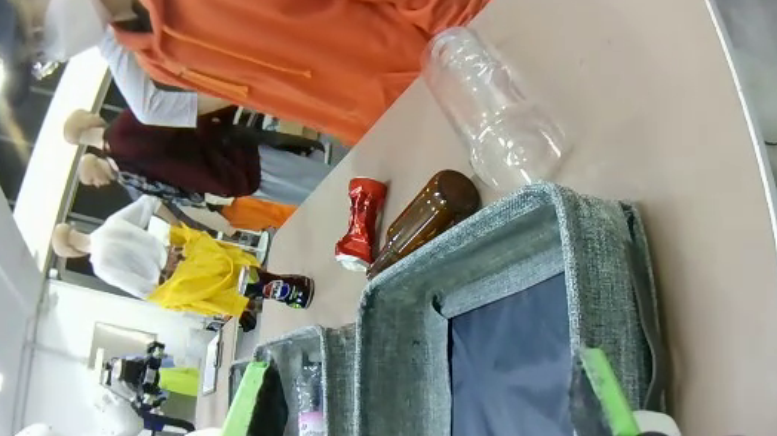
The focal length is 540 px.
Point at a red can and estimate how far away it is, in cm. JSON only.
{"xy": [364, 221], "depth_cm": 72.4}
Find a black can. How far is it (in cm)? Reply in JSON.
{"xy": [280, 291], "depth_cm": 95.8}
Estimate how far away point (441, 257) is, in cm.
44.0
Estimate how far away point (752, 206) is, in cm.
27.2
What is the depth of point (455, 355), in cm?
50.3
